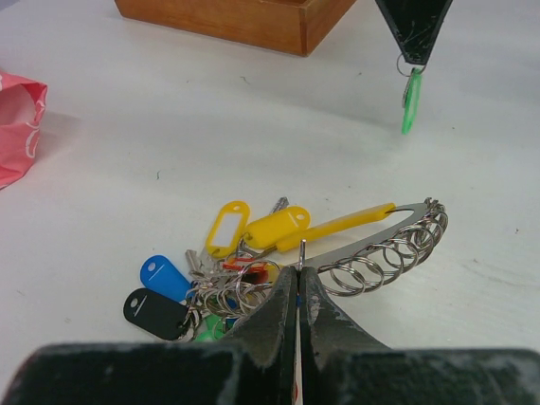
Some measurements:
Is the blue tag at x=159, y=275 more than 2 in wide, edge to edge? No.
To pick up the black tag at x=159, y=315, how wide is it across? 0.8 in.
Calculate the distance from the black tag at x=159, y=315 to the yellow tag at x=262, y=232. 3.2 in.
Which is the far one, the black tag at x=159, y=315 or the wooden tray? The wooden tray.
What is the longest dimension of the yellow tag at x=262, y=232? 1.9 in.
